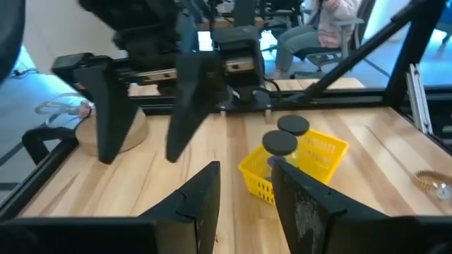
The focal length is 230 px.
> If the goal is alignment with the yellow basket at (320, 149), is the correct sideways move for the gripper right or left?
right
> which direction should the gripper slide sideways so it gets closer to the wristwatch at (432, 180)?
right
